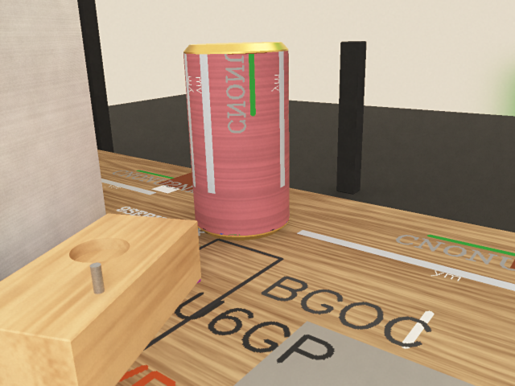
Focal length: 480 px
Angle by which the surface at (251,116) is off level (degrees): 90
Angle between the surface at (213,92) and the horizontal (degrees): 90
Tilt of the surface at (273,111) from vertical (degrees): 0
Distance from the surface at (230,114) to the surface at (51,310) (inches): 6
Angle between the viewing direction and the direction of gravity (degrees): 72
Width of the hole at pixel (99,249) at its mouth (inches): 1
